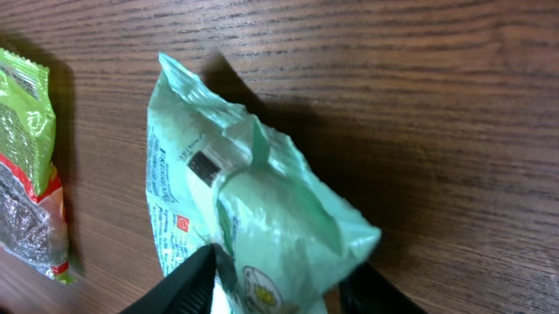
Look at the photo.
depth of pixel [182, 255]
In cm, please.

It's 10 centimetres away.

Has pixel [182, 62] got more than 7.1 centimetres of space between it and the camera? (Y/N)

Y.

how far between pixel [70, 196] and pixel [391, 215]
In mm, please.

~197 millimetres

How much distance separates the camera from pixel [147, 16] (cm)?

I'd estimate 10 centimetres.

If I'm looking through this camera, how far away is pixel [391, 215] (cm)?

8 centimetres or so.

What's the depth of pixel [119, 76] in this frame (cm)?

About 12 centimetres from the camera.

